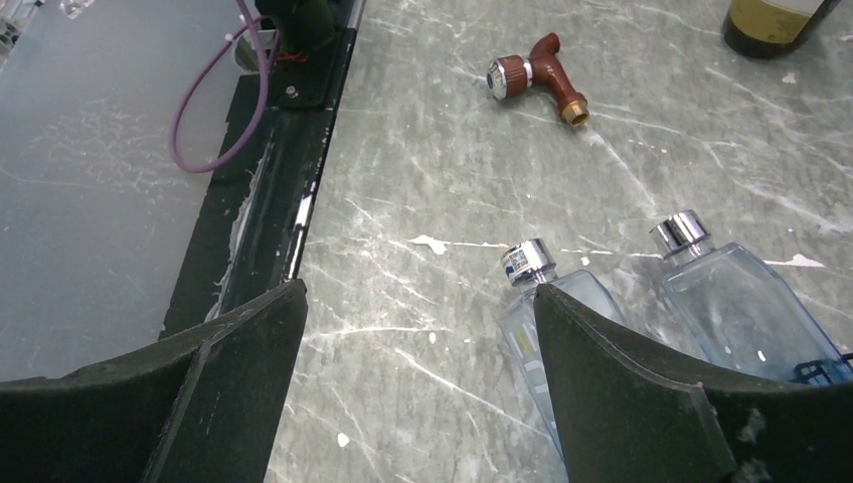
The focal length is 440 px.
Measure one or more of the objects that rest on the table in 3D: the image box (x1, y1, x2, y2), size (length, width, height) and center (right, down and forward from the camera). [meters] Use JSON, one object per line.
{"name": "brown faucet", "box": [487, 33, 589, 128], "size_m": [0.104, 0.078, 0.036], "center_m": [0.101, -0.147, 0.413]}

